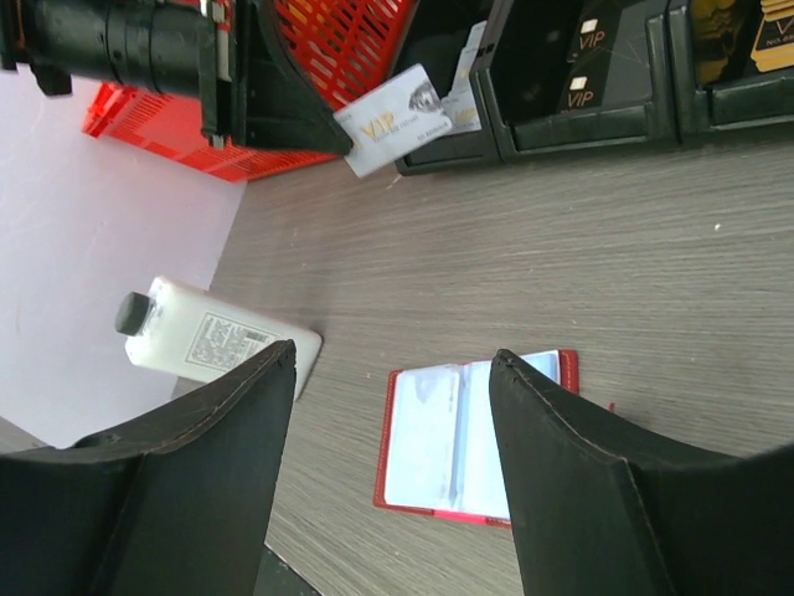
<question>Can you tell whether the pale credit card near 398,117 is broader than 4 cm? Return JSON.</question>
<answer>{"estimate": true}</answer>
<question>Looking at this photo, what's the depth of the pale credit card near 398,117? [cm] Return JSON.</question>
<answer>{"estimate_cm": 35.5}</answer>
